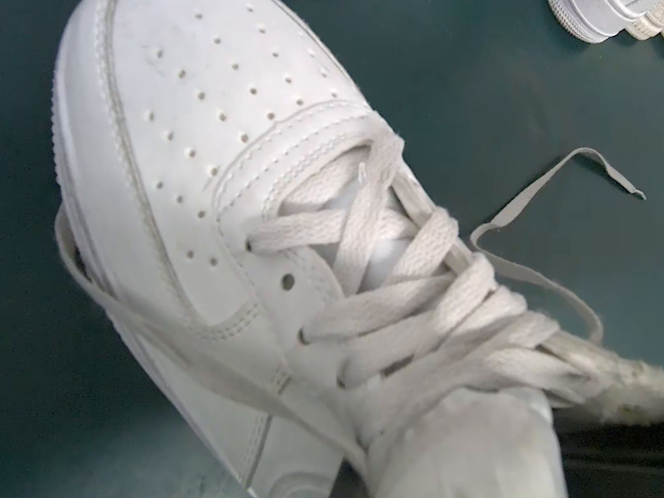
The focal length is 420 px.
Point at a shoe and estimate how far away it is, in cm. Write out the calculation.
Location: (194, 134)
Opposite edges: (189, 423), (418, 180)
Span in the image = √((418 − 189)² + (423 − 180)²) = 334 px
True span ≈ 8.3 cm
Depth = focal length × true span / span in the image = 420 × 8.3 / 334 = 10.4 cm
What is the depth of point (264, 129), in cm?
11.2
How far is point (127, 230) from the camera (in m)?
0.104
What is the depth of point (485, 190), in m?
0.236
